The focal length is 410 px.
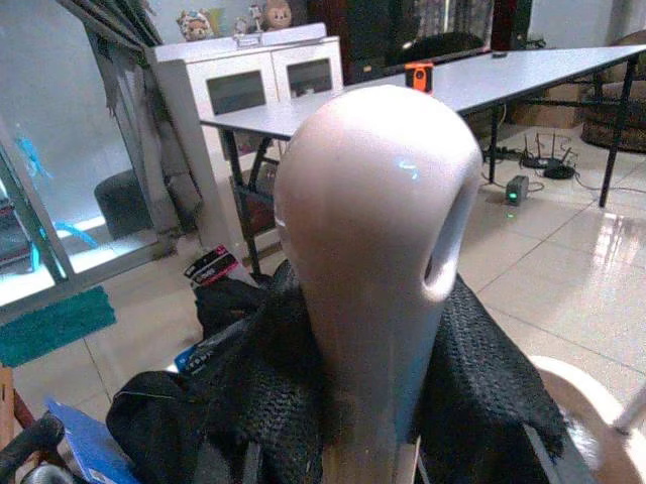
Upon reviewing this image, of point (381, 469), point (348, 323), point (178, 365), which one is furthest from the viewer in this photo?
point (178, 365)

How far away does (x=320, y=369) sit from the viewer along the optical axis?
6.4 centimetres

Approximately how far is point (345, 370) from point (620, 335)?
1.29 meters

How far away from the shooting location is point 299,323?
6.3 cm

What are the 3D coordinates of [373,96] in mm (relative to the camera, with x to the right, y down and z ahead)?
(7, -23, 64)

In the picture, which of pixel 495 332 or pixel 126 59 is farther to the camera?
pixel 126 59

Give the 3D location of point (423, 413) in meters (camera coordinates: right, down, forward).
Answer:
(0.017, 0.030, 0.073)

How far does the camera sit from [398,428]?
0.238 ft

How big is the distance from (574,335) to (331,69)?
4.101 ft

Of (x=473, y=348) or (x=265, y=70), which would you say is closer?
(x=473, y=348)

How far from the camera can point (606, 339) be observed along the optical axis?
1070mm

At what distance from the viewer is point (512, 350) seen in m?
0.06

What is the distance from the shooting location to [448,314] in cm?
6.8

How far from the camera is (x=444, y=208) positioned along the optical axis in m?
0.06

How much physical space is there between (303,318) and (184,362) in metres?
0.86

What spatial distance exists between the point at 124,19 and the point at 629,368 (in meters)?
1.88

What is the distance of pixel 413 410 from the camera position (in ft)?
0.23
